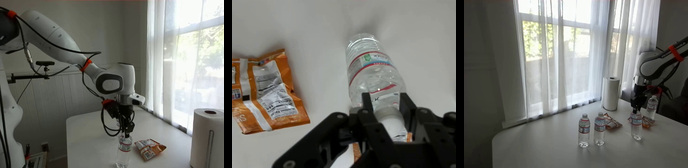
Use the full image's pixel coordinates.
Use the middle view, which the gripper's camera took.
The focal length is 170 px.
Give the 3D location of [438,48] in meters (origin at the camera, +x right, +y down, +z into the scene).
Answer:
(0.180, -0.068, 0.318)

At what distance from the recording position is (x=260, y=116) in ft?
1.09

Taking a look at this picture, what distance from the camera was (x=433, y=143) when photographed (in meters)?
0.08

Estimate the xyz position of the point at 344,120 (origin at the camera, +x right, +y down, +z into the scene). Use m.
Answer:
(0.001, 0.025, 0.116)

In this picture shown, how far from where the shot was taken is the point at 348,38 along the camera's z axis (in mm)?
312

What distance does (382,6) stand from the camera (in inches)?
11.60

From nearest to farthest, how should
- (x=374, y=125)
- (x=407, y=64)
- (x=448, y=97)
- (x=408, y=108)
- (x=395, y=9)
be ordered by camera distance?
(x=374, y=125)
(x=408, y=108)
(x=395, y=9)
(x=407, y=64)
(x=448, y=97)

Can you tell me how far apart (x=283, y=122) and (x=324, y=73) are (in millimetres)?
129

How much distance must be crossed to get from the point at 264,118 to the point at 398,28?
303 millimetres

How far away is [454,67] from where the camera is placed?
1.082 feet

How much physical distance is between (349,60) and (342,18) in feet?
0.33

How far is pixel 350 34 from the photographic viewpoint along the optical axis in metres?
0.31

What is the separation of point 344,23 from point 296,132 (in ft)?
0.83

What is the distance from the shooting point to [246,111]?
0.32 meters

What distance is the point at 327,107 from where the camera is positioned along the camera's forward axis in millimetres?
362

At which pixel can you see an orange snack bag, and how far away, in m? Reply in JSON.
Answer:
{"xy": [266, 93], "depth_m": 0.308}

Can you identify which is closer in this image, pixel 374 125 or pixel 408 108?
pixel 374 125

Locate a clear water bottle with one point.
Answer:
(371,70)

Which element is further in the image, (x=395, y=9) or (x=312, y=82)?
(x=312, y=82)
